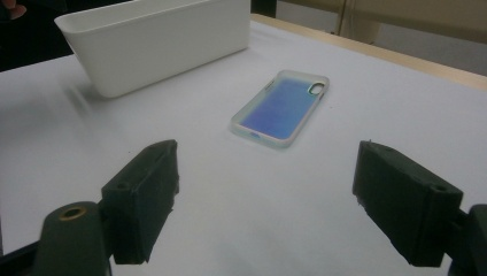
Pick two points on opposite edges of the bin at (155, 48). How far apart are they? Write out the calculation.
True size ≈ 25.7 cm
Edges: (77, 58), (249, 22)
Size in pixels = √((249 - 77)² + (58 - 22)²) = 176 px
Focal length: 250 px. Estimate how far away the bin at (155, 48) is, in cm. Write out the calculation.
Depth = focal length × true size / size in pixels = 250 × 25.7 / 176 = 36.5 cm
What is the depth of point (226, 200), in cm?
21.8
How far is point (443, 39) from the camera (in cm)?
192.1
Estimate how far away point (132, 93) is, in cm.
35.5
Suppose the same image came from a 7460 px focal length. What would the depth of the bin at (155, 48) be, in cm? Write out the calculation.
Depth = focal length × true size / size in pixels = 7460 × 25.7 / 176 = 1089.3 cm
